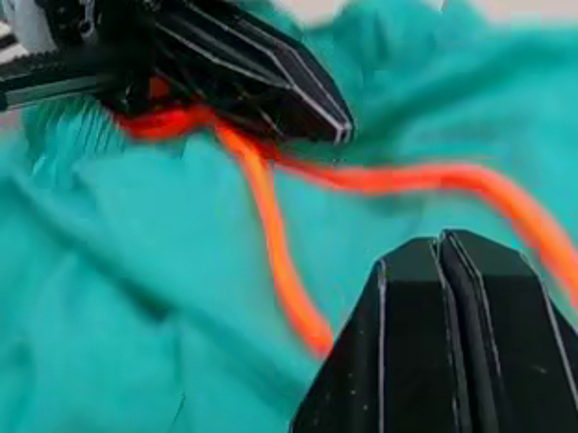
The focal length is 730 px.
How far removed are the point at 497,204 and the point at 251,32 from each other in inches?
3.63

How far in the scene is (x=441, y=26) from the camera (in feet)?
0.80

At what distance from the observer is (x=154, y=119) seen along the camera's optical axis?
0.756ft

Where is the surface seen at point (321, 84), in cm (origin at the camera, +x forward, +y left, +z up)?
(20.3, -0.9, 3.6)

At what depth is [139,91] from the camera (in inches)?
9.13

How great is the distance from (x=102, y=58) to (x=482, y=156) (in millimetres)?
115

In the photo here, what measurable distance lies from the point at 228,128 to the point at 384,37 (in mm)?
63

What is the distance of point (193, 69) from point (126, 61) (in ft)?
0.08

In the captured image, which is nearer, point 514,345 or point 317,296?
point 514,345

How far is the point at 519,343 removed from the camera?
0.07m

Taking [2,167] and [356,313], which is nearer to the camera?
[356,313]

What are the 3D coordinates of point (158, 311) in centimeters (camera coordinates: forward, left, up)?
(17.1, 2.9, -2.2)

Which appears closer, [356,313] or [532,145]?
[356,313]

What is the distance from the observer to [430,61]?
233mm

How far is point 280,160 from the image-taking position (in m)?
0.21

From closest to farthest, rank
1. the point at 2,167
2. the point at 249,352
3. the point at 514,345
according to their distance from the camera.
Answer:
the point at 514,345, the point at 249,352, the point at 2,167

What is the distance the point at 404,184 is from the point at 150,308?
7.0cm

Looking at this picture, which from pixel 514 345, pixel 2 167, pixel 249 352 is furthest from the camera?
pixel 2 167

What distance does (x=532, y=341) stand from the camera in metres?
0.07

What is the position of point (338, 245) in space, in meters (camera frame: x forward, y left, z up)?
(0.178, -0.012, -0.007)

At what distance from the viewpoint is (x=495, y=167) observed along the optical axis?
0.19 metres

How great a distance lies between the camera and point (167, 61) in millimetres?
227
